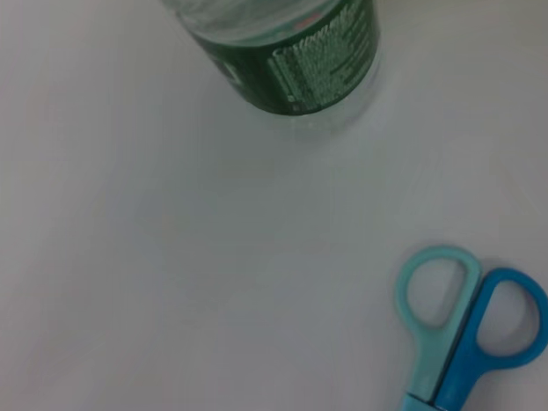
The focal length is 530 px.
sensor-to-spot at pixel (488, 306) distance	18.9 cm
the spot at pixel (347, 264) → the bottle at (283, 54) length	9.0 cm
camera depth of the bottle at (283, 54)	14.7 cm
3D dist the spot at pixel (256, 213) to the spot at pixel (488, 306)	9.4 cm
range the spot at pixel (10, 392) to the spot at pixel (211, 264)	10.3 cm
